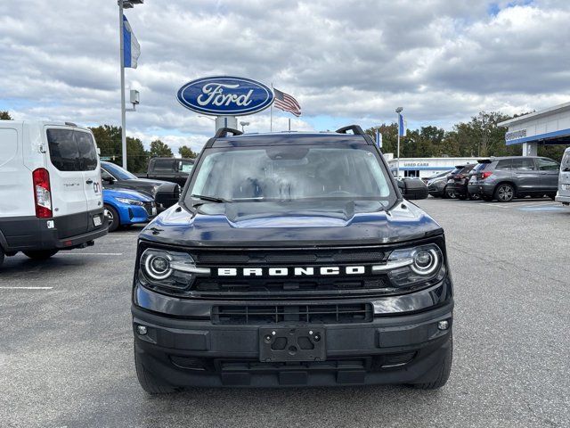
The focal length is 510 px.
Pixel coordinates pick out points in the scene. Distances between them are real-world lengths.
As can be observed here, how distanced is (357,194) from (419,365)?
4.69 feet

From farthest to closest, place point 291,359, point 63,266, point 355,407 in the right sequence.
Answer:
point 63,266 → point 355,407 → point 291,359

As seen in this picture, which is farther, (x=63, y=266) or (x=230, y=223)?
(x=63, y=266)

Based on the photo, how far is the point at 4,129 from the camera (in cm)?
673

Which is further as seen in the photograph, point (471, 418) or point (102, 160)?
point (102, 160)

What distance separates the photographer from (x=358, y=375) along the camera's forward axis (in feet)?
8.84

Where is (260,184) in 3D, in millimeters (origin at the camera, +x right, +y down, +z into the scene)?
(-190, -231, 3932)

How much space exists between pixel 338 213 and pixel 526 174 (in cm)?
1873

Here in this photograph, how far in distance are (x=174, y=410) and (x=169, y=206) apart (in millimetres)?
1705

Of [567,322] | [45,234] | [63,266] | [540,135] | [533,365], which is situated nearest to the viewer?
[533,365]

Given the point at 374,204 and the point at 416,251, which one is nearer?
the point at 416,251

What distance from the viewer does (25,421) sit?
3.06 meters

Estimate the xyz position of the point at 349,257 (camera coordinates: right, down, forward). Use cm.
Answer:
(35, 23, 271)

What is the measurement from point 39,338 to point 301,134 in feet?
9.86

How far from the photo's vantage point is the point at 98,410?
10.4 ft

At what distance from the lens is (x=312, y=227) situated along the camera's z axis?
2805 mm

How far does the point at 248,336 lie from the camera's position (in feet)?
8.56

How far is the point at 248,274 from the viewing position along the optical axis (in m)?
2.68

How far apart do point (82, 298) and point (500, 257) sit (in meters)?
6.35

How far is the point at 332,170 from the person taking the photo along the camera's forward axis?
4070 millimetres

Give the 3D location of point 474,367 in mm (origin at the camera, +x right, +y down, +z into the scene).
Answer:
(1400, 1136, 3748)

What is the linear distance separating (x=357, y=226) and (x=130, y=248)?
7722 millimetres

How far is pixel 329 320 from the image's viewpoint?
105 inches
